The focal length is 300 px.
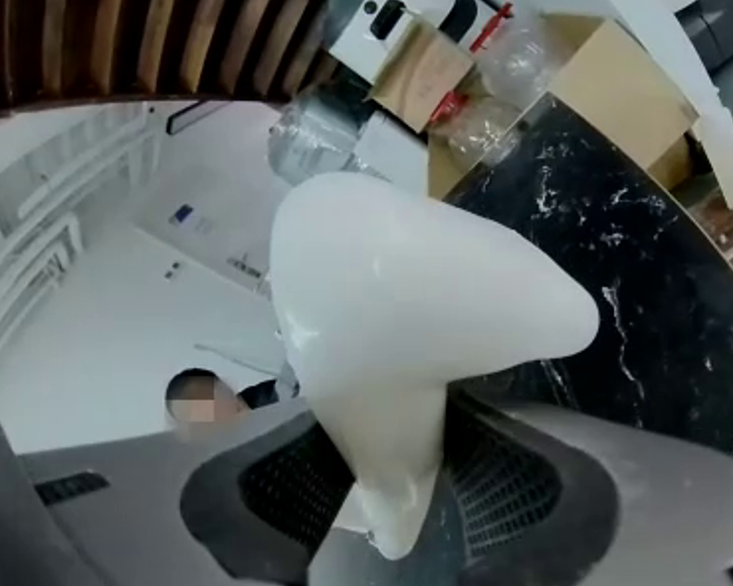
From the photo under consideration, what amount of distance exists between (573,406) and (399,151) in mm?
1005

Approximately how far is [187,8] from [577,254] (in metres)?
2.138

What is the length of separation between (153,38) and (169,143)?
5.539 ft

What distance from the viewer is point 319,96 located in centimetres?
132.9

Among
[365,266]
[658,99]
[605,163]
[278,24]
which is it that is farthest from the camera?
[278,24]

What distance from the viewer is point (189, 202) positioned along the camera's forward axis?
2690 mm

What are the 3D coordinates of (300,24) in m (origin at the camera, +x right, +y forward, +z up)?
(-0.522, 1.581, 1.843)

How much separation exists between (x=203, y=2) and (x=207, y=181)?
1969 millimetres

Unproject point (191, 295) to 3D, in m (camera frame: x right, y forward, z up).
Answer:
(-1.449, 2.351, -0.061)

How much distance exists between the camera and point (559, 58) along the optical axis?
528 millimetres

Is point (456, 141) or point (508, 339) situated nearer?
point (508, 339)

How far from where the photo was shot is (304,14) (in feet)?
4.974

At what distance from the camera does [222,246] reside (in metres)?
2.695

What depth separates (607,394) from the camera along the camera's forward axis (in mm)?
125

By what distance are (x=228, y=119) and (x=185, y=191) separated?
134.9cm

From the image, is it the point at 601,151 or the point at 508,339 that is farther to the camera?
the point at 601,151

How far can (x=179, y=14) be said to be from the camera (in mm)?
1088

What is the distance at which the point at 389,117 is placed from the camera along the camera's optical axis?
954 mm

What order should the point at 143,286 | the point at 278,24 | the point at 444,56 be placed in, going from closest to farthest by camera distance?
the point at 444,56 → the point at 278,24 → the point at 143,286

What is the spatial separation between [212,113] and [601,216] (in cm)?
430.8

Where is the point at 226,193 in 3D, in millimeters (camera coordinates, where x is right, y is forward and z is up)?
(-1512, 2956, 1019)

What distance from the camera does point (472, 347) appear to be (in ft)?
0.267

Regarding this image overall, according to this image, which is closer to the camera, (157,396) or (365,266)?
(365,266)
